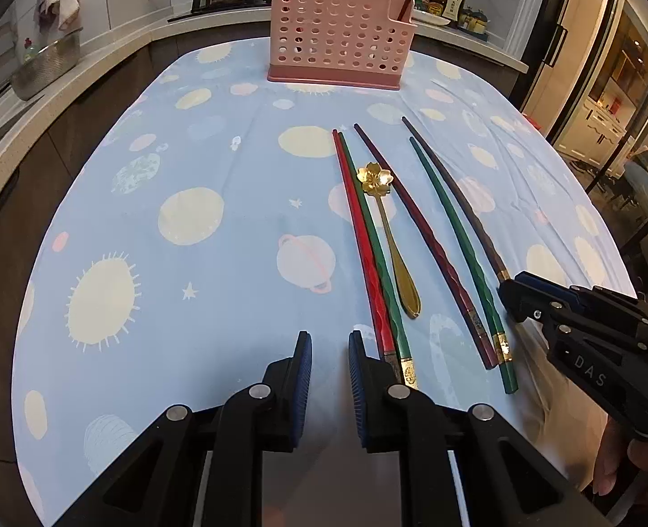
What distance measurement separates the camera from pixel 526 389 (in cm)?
12.8

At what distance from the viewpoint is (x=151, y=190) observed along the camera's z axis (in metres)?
0.18

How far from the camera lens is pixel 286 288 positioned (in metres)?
0.15

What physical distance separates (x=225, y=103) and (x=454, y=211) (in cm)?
26.3

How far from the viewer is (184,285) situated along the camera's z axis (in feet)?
0.48

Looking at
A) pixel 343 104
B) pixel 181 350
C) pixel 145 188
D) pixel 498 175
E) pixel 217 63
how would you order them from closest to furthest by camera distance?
1. pixel 181 350
2. pixel 145 188
3. pixel 498 175
4. pixel 343 104
5. pixel 217 63

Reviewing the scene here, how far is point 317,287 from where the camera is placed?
154 millimetres

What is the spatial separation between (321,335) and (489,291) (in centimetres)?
11.5

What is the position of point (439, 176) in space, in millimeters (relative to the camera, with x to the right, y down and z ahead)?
(102, -78, 222)

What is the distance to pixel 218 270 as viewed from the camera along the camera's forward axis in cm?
15.3

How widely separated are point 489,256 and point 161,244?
230 millimetres

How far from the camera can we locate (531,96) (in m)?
0.77

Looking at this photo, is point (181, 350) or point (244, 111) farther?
point (244, 111)

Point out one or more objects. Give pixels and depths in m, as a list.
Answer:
- blue-clothed worktop [172, 244]: 0.159 m
- red chopstick [360, 244]: 0.171 m
- gold spoon [384, 231]: 0.181 m

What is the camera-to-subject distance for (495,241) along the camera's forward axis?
189 millimetres

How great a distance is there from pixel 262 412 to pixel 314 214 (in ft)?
0.44

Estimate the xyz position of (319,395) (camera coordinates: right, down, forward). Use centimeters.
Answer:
(-0.2, 6.4, 12.4)
